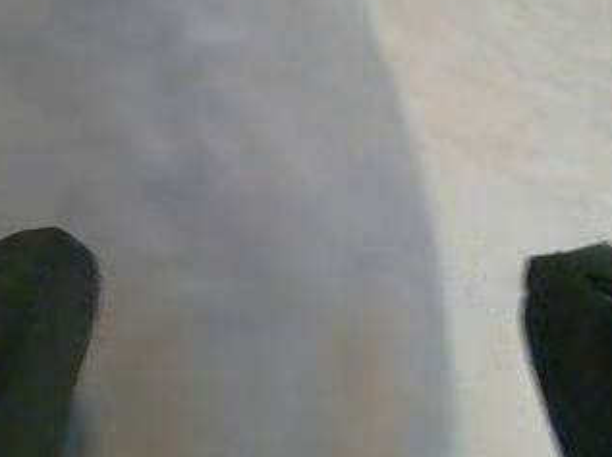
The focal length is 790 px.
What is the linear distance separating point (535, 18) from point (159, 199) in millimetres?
617

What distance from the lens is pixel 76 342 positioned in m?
0.094

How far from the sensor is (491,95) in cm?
57.2

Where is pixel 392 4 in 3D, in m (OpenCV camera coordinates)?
(0.076, -0.200, 0.711)

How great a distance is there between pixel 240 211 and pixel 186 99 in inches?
1.37

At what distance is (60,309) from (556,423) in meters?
0.058

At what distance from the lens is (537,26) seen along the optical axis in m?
0.687

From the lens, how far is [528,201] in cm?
46.0

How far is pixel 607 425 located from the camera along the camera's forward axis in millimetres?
84

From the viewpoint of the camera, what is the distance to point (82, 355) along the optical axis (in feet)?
0.319

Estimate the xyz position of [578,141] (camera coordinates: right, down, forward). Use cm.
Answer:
(17.4, -5.6, 52.2)

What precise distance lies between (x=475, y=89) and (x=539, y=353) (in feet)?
1.642

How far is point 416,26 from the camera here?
67.5 centimetres

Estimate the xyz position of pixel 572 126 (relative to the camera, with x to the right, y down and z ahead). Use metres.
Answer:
(0.176, -0.068, 0.539)

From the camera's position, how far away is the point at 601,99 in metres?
0.575

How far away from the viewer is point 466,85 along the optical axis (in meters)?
0.583
